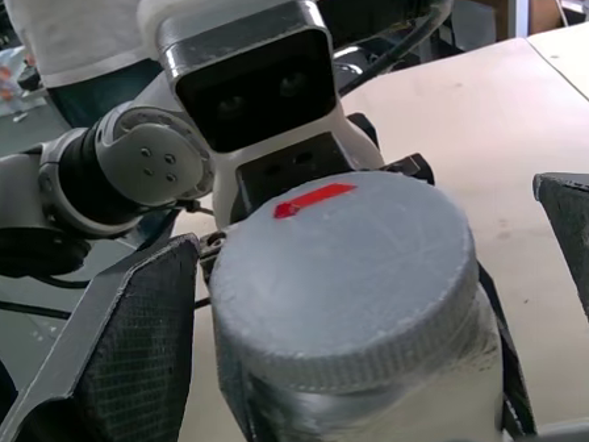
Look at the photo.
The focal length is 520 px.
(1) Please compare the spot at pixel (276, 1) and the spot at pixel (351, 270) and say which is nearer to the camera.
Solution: The spot at pixel (351, 270)
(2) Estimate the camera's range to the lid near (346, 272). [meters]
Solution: 0.08 meters
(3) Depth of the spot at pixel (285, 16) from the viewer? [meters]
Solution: 0.12 meters
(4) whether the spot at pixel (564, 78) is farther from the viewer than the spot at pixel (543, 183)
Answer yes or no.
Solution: Yes
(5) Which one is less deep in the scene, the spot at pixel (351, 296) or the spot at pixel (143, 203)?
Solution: The spot at pixel (351, 296)
